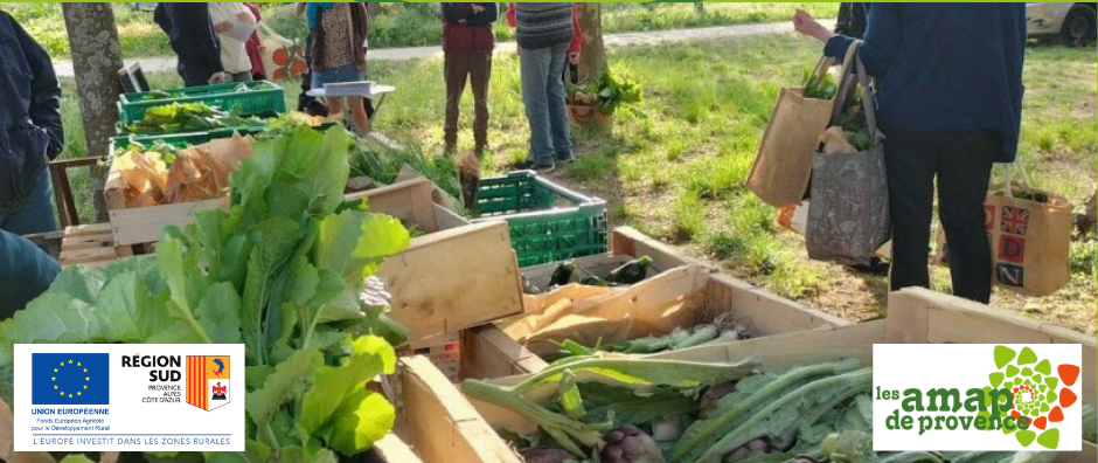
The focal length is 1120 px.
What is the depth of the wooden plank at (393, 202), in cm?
370.1
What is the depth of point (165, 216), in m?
3.771
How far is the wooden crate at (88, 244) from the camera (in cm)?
399.0
